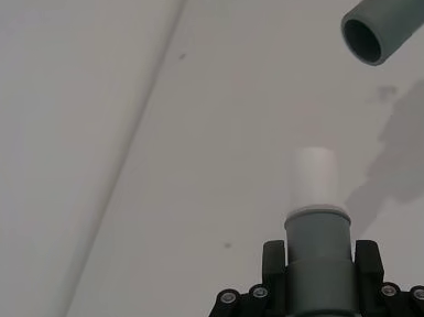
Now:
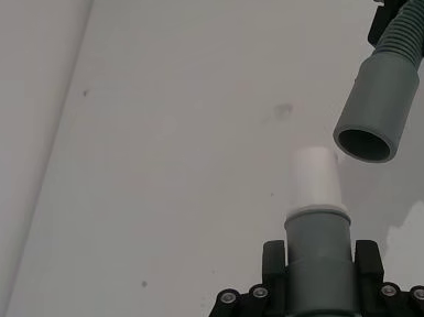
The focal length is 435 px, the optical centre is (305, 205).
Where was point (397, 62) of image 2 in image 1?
moved
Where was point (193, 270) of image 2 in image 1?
hidden
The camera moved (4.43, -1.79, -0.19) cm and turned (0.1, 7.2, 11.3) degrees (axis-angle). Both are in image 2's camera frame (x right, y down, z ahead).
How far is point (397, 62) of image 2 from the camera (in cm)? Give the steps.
Match in image 1: it moved, so can't triangulate
Estimated depth ≈ 18.3 cm
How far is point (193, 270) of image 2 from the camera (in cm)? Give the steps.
Match in image 1: hidden, so can't triangulate
Estimated depth ≈ 35.2 cm
